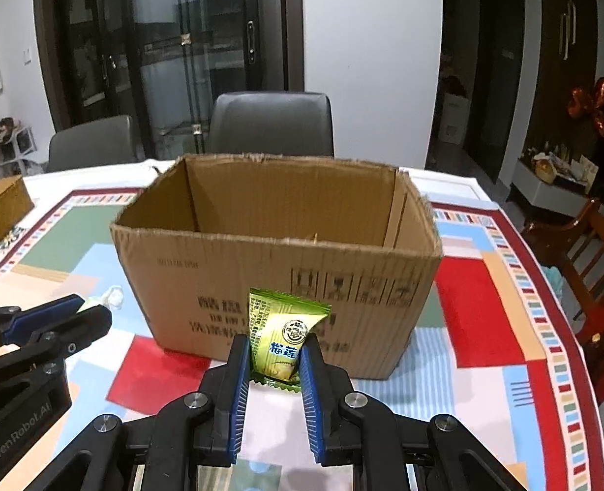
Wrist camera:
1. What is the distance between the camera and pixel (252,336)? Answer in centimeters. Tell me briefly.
In camera coordinates, pixel (252,336) has a depth of 11.3 cm.
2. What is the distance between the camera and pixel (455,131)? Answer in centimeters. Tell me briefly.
In camera coordinates, pixel (455,131) has a depth of 301.0 cm.
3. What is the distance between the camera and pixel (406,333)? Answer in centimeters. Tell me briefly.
In camera coordinates, pixel (406,333) has a depth of 21.1 cm.
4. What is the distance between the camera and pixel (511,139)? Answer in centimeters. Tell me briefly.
In camera coordinates, pixel (511,139) has a depth of 205.5 cm.
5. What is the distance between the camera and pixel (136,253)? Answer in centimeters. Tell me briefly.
In camera coordinates, pixel (136,253) has a depth of 19.4 cm.
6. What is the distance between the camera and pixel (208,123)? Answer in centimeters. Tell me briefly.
In camera coordinates, pixel (208,123) has a depth of 146.7 cm.
